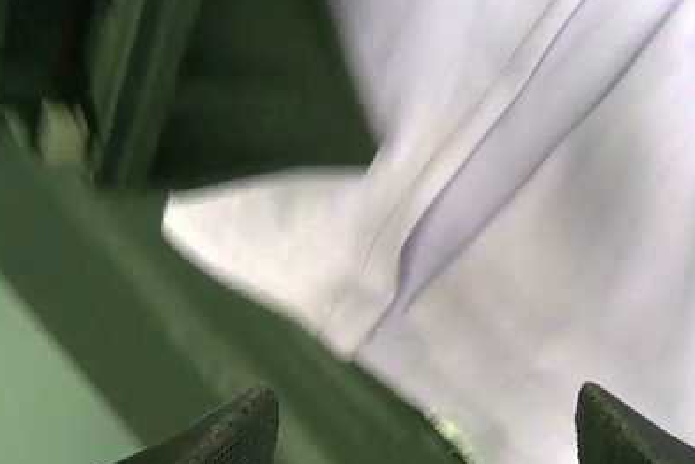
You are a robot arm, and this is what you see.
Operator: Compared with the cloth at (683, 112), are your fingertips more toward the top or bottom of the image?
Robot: bottom
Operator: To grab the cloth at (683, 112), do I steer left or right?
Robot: right
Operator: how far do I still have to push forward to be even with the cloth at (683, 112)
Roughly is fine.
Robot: 3 inches
